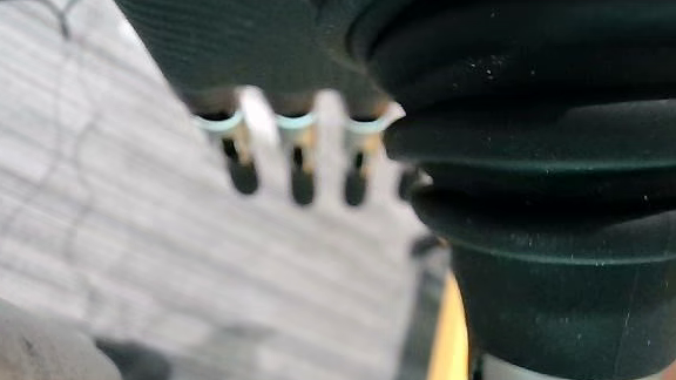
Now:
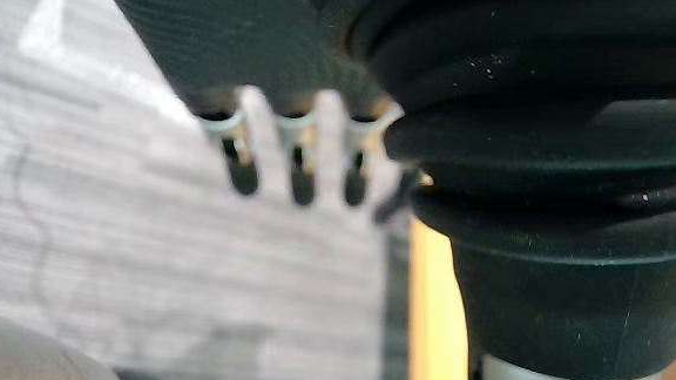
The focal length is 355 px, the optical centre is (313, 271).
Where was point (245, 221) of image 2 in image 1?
[286, 227]
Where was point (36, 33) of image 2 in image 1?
hidden
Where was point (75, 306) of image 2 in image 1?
[110, 273]
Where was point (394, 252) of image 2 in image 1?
[425, 287]
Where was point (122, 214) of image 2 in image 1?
[173, 196]
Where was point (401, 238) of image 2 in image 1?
[436, 277]
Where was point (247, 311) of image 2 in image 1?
[268, 315]
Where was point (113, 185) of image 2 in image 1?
[171, 168]
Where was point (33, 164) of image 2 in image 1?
[101, 134]
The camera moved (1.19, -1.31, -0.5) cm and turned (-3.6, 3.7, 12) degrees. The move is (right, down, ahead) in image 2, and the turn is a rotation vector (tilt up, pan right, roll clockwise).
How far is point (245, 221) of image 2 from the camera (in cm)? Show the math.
Same point in image 1: (286, 227)
Lens distortion: small
Without the rotation = (286, 227) rotated by (3.6, -3.7, -12) degrees = (252, 213)
Shift in y = 213 - 221 = -8 px, too small to triangulate
Depth by eye ≈ 63.5 cm
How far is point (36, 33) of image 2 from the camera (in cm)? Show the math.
Same point in image 1: hidden, so can't triangulate
Depth by eye ≈ 58.7 cm
